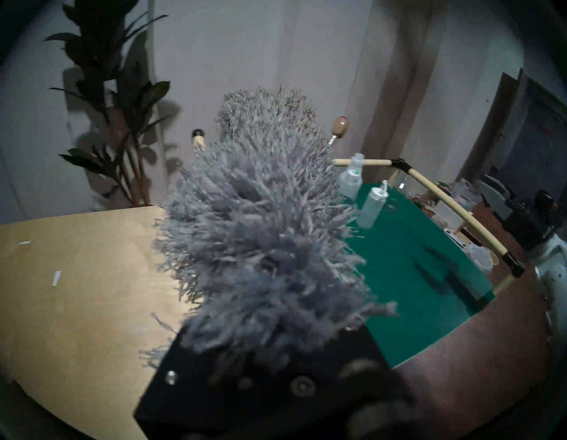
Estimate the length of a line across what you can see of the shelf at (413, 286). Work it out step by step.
Actual size ≈ 34.9 cm
Edge pixels: (371, 227), (447, 334)
Size in the image = √((447 - 371)² + (334 - 227)²) = 131 px
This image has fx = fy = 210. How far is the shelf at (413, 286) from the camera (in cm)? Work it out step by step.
Depth = focal length · actual size / size in the image = 210 · 34.9 / 131 = 55.9 cm
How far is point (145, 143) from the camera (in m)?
1.235
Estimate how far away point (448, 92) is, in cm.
169.2
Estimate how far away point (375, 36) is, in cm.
139.6
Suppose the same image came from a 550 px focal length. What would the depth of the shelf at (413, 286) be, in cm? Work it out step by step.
Depth = focal length · actual size / size in the image = 550 · 34.9 / 131 = 146.5 cm
